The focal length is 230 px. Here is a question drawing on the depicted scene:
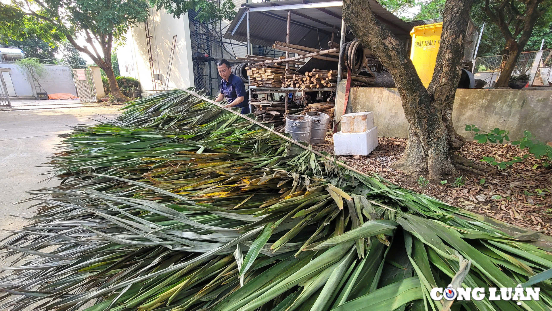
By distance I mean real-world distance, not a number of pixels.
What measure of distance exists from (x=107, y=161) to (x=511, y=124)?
5537 millimetres

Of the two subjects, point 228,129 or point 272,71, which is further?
point 272,71

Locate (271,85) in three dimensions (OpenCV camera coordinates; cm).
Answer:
(-13, -198, 638)

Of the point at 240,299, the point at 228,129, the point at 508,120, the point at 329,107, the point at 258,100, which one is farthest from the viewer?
the point at 258,100

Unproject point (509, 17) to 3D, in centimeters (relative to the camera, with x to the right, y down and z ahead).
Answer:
(793, -467, 764)

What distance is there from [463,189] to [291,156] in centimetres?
228

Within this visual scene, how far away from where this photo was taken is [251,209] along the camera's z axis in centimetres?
118

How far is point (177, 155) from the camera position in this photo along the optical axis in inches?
71.0

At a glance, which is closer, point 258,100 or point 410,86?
point 410,86

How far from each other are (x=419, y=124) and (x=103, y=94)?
721 inches

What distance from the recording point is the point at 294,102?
7.50 metres

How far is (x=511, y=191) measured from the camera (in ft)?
8.46

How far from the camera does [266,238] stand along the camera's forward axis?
91 cm

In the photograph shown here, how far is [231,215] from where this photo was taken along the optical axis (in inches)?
42.9

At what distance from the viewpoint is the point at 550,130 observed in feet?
11.1

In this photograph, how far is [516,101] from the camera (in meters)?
3.58

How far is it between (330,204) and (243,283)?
60 centimetres

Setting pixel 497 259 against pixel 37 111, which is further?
pixel 37 111

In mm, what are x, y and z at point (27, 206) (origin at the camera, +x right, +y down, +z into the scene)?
(-2899, 592, 2625)

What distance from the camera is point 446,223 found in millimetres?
1210

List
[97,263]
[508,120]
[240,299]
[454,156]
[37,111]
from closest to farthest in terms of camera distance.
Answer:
1. [240,299]
2. [97,263]
3. [454,156]
4. [508,120]
5. [37,111]

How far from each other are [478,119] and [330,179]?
156 inches

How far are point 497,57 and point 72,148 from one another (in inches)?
763
